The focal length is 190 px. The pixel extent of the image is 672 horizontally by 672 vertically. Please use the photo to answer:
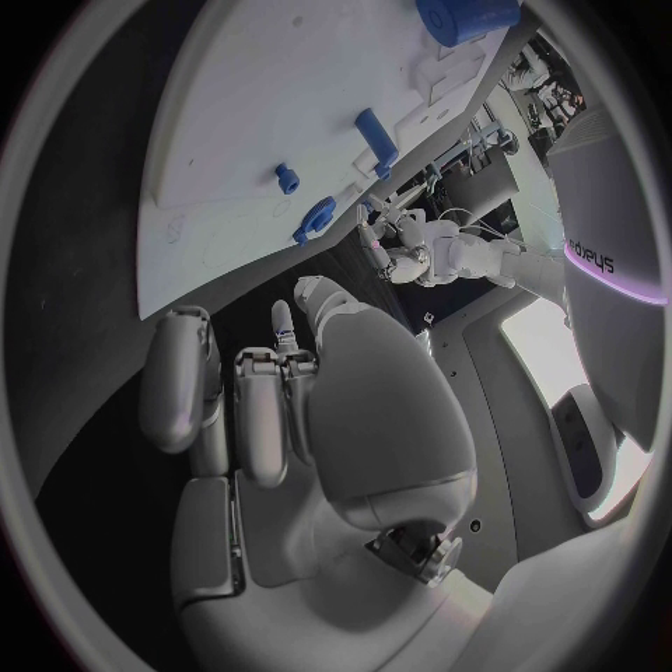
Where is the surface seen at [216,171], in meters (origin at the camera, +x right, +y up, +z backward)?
(-0.057, 0.065, -0.069)

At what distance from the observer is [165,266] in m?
0.103

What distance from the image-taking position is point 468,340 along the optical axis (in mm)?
2671

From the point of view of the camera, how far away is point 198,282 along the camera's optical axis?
160 mm

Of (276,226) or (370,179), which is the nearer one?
(276,226)

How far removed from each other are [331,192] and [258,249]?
121 millimetres

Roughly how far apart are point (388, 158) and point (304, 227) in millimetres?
171

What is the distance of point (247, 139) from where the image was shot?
6.6cm

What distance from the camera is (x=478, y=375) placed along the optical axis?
7.369 ft

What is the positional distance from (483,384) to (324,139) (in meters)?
3.051

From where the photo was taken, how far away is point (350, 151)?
0.167 metres

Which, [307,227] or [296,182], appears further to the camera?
[307,227]

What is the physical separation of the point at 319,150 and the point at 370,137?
0.040m

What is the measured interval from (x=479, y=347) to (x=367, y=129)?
3.321m

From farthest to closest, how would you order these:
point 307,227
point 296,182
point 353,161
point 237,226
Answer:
point 307,227 > point 353,161 > point 237,226 > point 296,182

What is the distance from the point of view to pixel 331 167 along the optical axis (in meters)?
0.170

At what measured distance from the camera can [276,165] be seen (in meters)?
0.101

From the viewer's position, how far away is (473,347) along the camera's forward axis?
2532 mm

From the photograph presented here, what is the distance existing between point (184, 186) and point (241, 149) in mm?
31

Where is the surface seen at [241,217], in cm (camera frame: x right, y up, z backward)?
(-7.8, 8.1, -14.0)

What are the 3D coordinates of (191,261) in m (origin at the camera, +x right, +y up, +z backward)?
(-0.117, 0.049, -0.127)

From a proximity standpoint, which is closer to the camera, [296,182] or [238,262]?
[296,182]

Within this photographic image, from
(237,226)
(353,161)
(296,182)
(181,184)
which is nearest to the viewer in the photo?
(181,184)
